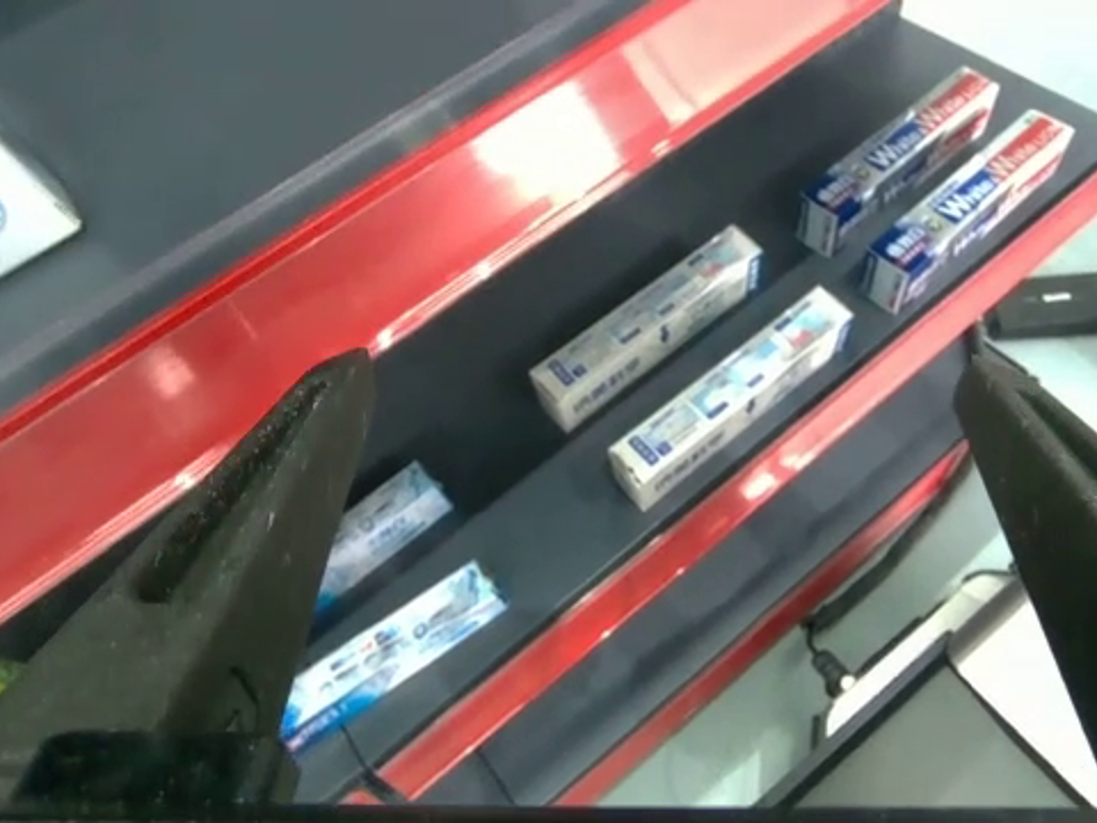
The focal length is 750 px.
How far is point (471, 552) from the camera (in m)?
0.585
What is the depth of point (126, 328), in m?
0.186
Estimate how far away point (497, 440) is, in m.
0.628
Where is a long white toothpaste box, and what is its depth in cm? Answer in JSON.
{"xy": [908, 149], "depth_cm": 67.7}
